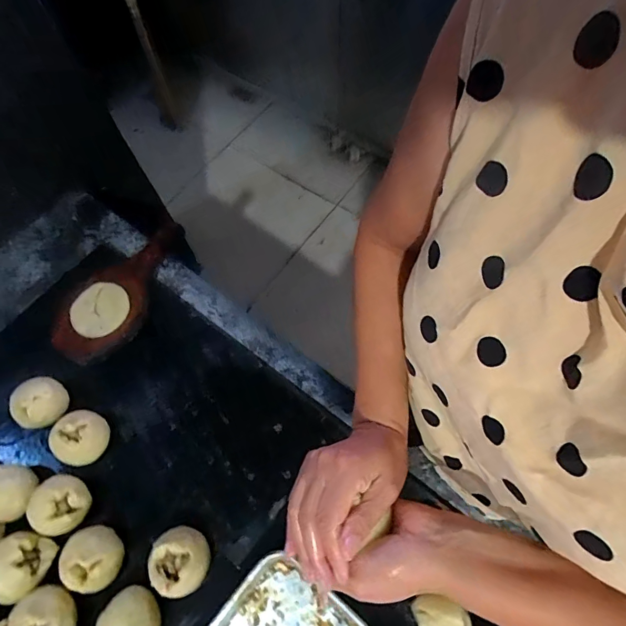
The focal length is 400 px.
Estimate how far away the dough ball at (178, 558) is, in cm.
54.0
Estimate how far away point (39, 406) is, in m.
0.601
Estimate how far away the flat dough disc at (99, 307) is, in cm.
68.6
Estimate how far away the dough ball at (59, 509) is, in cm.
56.9
